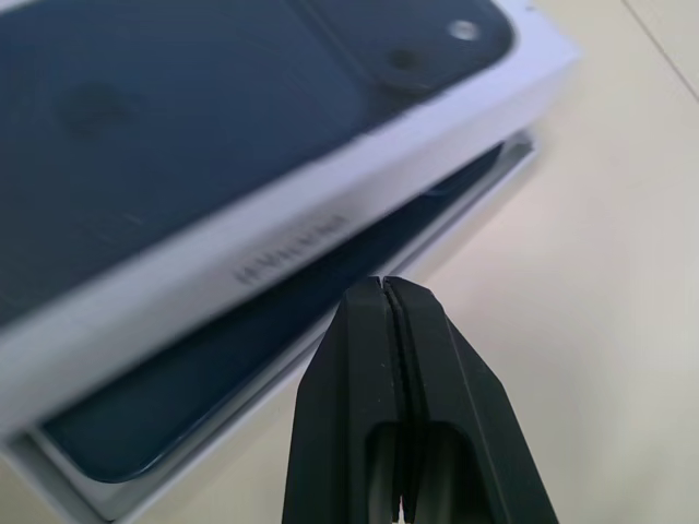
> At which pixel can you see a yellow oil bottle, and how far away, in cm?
I don't see the yellow oil bottle anywhere in the frame.
> Give the pixel coordinates of a white box.
(481, 190)
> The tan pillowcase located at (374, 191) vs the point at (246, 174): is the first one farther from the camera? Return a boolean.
I can't spot any tan pillowcase.
> What's the depth of the point at (319, 390) in this frame, in cm? A rough figure will do.
Approximately 6cm.
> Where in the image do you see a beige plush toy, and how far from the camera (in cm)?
There isn't a beige plush toy in this view.
